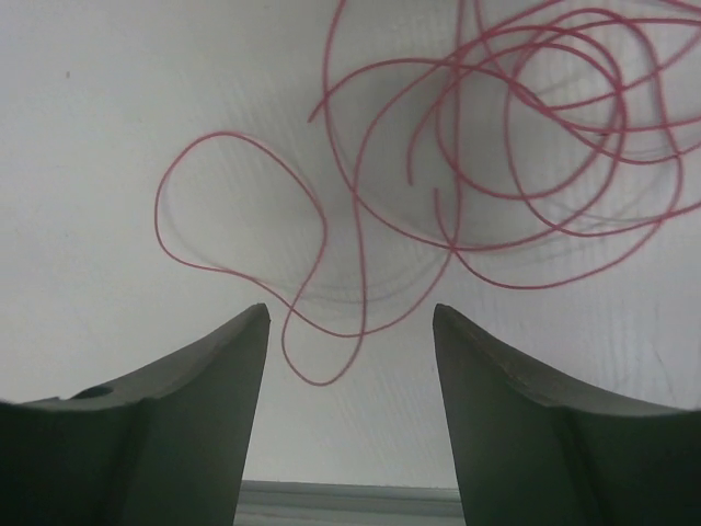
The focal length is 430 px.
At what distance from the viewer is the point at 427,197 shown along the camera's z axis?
0.563ft

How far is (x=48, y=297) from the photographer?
0.268 meters

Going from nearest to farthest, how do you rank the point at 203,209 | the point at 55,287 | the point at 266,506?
the point at 203,209
the point at 55,287
the point at 266,506

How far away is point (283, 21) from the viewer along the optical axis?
0.523 feet

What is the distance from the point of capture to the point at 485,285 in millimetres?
182

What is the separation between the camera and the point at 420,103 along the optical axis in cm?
15.7

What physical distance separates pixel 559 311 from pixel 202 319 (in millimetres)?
181

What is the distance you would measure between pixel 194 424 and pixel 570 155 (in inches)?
5.77

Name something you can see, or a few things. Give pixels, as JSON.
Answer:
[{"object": "thin pink-red cable", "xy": [516, 121]}]

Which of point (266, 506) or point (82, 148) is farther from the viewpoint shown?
point (266, 506)

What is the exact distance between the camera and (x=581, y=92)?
144 millimetres

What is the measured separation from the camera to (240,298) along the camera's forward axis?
22.4 cm

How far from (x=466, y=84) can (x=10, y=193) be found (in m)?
0.251

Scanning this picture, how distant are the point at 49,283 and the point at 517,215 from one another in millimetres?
271

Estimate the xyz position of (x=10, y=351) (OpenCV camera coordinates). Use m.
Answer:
(-0.250, 0.064, 0.305)

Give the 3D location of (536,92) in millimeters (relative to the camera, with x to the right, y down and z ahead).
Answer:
(62, -59, 147)

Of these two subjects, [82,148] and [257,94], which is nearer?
[257,94]

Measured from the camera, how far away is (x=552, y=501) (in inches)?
2.64
